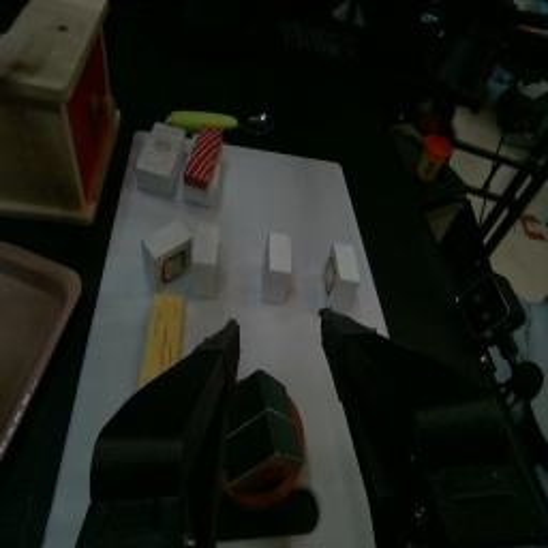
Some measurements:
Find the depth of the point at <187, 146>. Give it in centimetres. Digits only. 41.6
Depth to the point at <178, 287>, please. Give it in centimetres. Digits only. 31.0
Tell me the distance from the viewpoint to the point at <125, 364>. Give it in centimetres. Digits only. 26.6
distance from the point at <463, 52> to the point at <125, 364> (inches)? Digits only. 28.9
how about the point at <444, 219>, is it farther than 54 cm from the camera yes
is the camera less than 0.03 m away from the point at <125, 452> no
